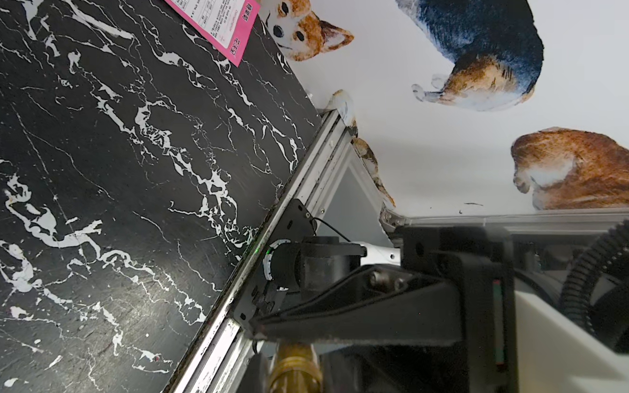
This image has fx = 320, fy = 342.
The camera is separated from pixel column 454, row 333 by 5 inches.
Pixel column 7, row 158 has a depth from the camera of 10 inches.
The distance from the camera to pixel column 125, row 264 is 13 inches.
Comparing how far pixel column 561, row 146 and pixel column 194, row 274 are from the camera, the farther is pixel column 561, row 146.
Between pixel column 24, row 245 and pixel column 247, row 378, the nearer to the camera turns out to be pixel column 247, row 378.
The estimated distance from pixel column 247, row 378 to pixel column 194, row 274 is 13 inches.
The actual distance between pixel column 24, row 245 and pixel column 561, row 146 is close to 26 inches.
